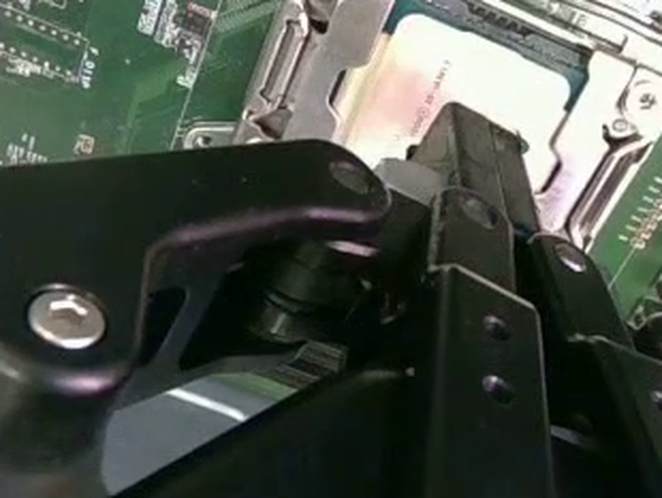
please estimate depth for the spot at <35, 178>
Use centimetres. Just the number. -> 8.5
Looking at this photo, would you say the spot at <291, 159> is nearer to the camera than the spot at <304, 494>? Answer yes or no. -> no
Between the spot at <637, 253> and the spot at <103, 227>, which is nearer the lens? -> spot at <103, 227>
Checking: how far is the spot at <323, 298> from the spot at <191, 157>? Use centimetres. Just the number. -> 2.5
